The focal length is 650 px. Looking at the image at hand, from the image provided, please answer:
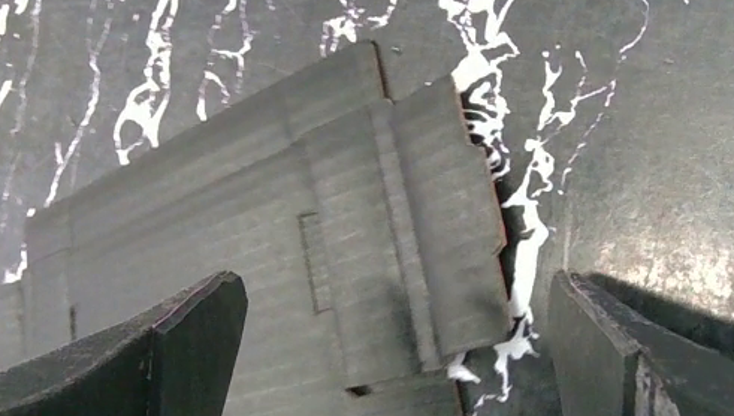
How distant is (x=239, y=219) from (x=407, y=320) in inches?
2.91

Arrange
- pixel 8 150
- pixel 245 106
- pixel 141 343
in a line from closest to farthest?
1. pixel 141 343
2. pixel 245 106
3. pixel 8 150

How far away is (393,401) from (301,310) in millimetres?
42

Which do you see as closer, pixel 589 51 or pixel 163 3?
pixel 589 51

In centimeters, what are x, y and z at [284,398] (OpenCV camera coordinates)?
(-2.5, 5.9, 20.3)

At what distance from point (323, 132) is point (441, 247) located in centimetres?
5.6

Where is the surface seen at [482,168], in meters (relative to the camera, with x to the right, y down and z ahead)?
(0.031, -0.010, 0.170)

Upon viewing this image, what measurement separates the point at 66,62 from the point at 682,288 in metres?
0.265

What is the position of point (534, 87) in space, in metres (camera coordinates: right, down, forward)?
(0.044, -0.031, 0.165)

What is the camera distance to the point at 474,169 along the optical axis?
0.171m

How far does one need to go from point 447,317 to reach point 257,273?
72 millimetres

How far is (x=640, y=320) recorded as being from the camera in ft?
0.343

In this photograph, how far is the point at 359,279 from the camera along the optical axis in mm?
190

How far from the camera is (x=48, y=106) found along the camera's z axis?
297 millimetres

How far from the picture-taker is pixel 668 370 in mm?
83

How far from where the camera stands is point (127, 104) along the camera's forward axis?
0.264m

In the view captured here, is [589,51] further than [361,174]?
No

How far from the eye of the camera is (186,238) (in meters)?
0.236

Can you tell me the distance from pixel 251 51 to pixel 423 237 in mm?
96

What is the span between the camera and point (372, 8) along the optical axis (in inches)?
7.83

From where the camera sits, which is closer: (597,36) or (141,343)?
(141,343)

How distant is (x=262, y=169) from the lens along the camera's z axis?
8.58 inches

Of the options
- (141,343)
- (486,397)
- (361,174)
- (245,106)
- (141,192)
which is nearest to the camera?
(141,343)
